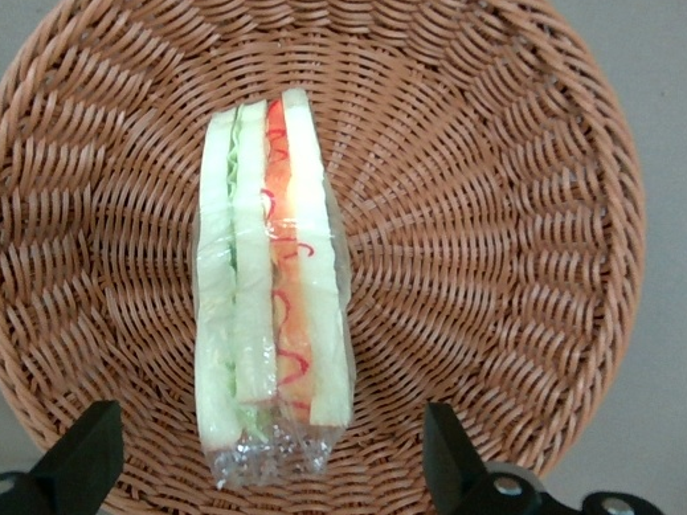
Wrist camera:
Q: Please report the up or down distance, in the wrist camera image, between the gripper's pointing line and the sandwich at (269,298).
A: 3.4 centimeters up
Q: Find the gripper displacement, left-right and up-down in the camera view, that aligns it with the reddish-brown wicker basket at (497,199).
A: 10.4 centimeters to the right, then 6.0 centimeters up
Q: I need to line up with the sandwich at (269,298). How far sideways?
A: 0.3 centimeters to the left
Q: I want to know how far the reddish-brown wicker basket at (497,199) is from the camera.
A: approx. 25.5 centimeters
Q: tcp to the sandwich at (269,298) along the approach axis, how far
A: approx. 1.1 centimeters
